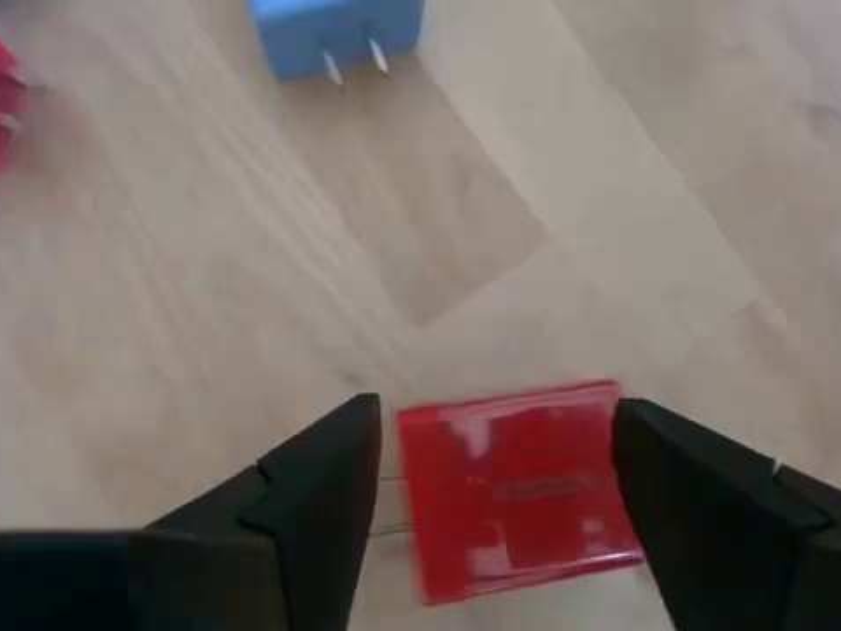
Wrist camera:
In the image, the sideways direction away from the light blue charger for the gripper is right.
compared to the light blue charger, the red charger block near <515, 502> is more to the right in this shot.
In this shot, the vertical image direction of the red charger block near <515, 502> with respect to the light blue charger is down.
